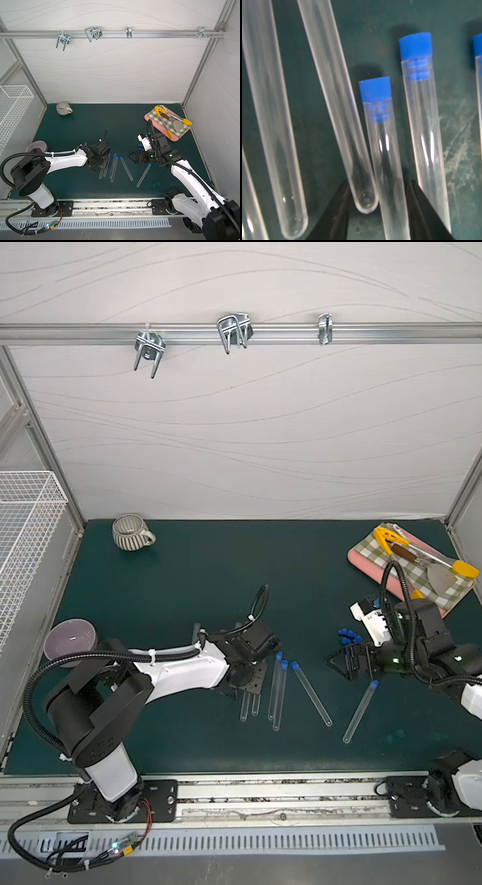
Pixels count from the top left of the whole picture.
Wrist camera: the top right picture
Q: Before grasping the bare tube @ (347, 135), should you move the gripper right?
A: no
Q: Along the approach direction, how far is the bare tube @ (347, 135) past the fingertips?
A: 6mm
